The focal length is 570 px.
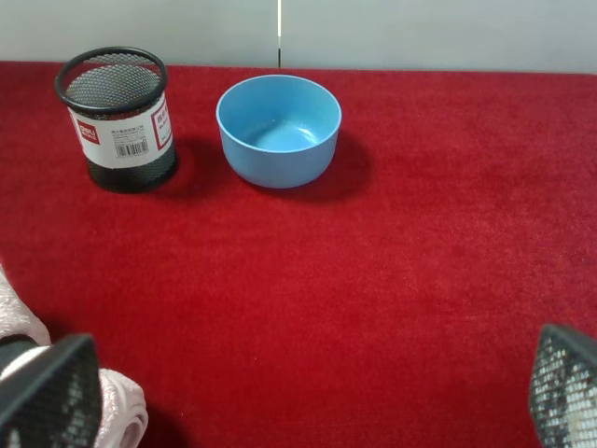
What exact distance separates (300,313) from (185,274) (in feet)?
0.328

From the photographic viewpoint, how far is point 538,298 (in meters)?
0.463

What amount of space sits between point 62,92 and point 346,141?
26.8cm

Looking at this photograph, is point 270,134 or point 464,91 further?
point 464,91

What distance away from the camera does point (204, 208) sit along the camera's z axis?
51.2 centimetres

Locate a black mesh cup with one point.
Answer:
(117, 119)

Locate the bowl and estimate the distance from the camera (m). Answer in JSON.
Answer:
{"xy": [279, 130], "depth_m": 0.581}

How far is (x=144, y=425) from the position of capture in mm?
348

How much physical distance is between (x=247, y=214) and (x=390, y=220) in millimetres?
129

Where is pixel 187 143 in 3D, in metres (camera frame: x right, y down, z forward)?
(-0.112, -0.081, 0.569)

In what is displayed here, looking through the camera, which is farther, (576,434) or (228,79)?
(228,79)

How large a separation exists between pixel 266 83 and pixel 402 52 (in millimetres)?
203

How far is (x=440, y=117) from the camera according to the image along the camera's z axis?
2.013 ft

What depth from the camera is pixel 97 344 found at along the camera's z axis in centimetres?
41.8

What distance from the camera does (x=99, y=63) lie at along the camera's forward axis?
50.8 cm

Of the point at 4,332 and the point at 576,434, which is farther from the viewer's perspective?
the point at 4,332

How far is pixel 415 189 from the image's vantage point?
53.9cm

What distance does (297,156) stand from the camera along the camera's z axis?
48.4cm

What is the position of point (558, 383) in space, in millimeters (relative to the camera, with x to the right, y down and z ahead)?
(53, 33, 118)
